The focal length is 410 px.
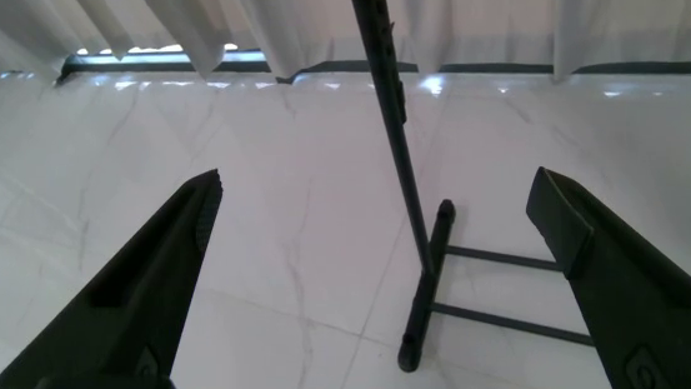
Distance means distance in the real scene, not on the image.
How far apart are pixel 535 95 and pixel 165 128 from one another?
1306 mm

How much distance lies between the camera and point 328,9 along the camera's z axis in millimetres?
1362

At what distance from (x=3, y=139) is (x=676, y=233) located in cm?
252.3

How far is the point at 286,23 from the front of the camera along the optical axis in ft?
4.62

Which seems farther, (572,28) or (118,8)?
(118,8)

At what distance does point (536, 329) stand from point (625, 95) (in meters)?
0.73

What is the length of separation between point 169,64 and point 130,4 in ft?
0.90

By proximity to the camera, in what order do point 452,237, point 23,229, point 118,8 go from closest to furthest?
point 452,237 → point 23,229 → point 118,8

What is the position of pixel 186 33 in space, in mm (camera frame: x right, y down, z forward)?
(-609, -620, 1546)

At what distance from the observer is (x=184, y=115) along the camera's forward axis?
5.185 feet

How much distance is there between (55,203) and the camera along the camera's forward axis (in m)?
1.44

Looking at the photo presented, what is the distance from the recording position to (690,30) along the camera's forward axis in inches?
40.17

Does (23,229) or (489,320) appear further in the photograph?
(23,229)

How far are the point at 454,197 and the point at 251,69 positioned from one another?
1.04m

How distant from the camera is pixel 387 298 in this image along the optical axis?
0.89 metres

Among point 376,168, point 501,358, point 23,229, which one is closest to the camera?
point 501,358

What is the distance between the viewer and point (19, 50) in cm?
190.6

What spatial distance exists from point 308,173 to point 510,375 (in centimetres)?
73.6

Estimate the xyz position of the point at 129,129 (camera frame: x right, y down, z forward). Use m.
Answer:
(-0.874, -0.263, 1.627)

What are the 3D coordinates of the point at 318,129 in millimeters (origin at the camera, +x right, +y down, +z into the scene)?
(-90, -212, 1326)

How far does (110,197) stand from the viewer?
1380 millimetres

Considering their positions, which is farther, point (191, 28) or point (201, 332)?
point (191, 28)

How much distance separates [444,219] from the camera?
37.45 inches
